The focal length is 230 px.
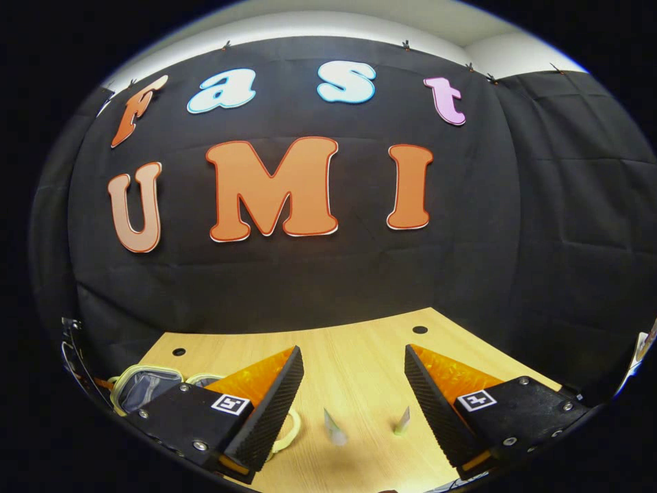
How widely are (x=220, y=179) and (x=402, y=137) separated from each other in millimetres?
539

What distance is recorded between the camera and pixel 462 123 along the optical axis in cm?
58.1

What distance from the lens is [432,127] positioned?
571 mm

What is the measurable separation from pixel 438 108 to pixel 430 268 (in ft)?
2.165

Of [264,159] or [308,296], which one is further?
[308,296]

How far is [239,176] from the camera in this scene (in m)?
0.522

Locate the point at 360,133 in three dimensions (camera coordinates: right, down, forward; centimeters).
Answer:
(8.2, -36.2, 54.5)

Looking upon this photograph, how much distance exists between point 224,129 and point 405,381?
0.887 meters

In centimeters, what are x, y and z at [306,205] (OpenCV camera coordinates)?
(-6.0, -12.4, 57.6)

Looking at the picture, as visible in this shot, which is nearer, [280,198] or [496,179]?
[280,198]

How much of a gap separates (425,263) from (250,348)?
671 millimetres

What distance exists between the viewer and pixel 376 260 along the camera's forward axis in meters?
0.671

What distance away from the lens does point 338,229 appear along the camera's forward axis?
2.021 ft

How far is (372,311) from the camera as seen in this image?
73.4 cm

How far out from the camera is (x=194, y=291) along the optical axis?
60.0cm

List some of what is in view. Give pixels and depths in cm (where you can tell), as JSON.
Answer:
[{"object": "desk", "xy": [353, 342], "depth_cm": 62.4}, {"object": "grey tube", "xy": [334, 428]}, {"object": "pale green tube", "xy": [402, 421]}, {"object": "suitcase", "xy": [144, 383]}]

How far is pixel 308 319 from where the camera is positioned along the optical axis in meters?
0.699

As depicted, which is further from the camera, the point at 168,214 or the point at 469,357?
the point at 168,214
